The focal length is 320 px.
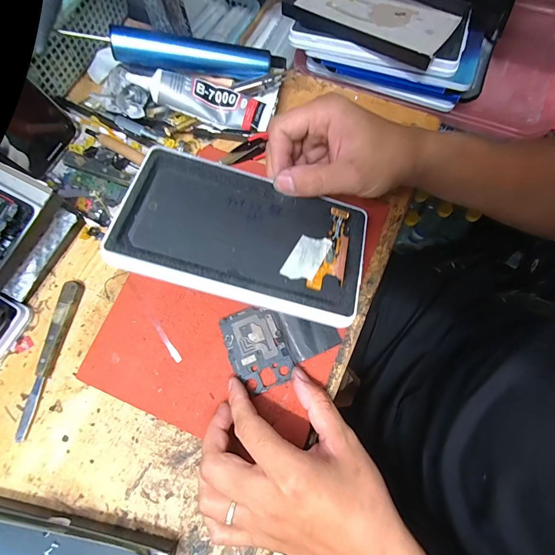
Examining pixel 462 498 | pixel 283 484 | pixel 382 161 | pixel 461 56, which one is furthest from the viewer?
pixel 461 56

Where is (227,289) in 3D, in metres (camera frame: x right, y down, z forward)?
(-0.034, 0.008, 0.224)

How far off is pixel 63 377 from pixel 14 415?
0.048 meters

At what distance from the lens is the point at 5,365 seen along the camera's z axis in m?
0.288

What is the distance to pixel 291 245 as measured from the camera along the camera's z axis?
24.9 cm

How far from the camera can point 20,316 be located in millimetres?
289

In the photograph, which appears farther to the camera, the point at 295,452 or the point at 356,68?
the point at 356,68

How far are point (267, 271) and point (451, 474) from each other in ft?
0.889

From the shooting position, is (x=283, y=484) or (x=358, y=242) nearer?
(x=283, y=484)

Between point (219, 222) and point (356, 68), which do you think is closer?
point (219, 222)

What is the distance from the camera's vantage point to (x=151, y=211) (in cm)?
23.5

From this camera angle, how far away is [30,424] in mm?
274

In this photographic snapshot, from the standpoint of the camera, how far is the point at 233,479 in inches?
8.50

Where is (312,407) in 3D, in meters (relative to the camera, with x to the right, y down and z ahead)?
(0.027, 0.099, 0.247)

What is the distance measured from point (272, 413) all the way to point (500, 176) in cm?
27.9

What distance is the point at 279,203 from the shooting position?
26.0 cm

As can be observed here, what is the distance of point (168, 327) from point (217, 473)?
0.413ft

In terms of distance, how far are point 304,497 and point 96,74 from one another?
449 mm

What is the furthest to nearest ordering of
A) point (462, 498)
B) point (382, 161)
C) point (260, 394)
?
1. point (462, 498)
2. point (260, 394)
3. point (382, 161)

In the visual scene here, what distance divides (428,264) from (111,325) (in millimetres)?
746

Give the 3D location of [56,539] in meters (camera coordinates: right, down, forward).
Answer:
(-0.162, 0.191, 0.237)

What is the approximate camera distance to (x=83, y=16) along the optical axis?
0.336 metres

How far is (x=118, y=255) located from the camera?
214 mm
